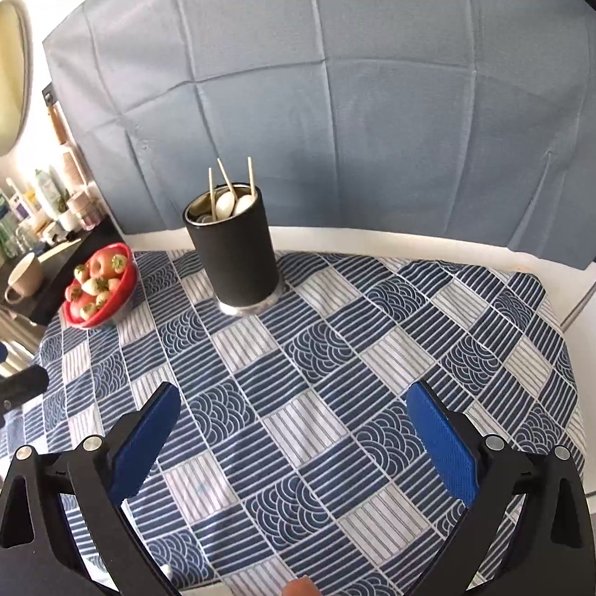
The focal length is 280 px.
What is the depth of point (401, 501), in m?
0.228
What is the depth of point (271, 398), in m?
0.331
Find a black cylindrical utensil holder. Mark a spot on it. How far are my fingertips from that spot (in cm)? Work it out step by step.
Where the fingertips would meet: pixel (292, 382), depth ≈ 12.9 cm
Black cylindrical utensil holder: pixel (233, 247), depth ≈ 33.4 cm
Forward = object depth - fingertip depth = 33.4 - 12.9 = 20.5 cm
Right of the fingertips ≈ -6.9 cm
Down from the fingertips ≈ -10.6 cm
Total distance = √(forward² + right² + down²) = √(20.5² + (-6.9)² + (-10.6)²) = 24.1 cm
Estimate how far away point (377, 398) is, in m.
0.311
